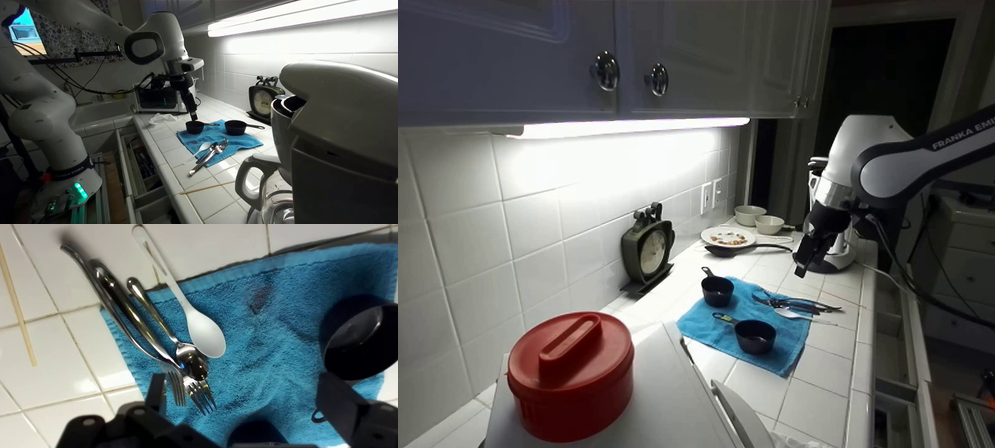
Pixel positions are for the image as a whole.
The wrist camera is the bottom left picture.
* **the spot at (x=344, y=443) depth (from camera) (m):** 0.403
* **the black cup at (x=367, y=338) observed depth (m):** 0.321
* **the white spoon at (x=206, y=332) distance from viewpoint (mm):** 301
